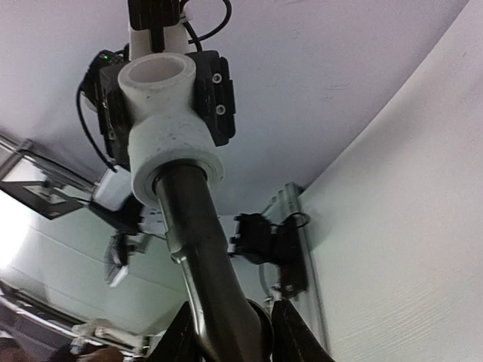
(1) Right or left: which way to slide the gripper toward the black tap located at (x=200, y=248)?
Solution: Left, I think.
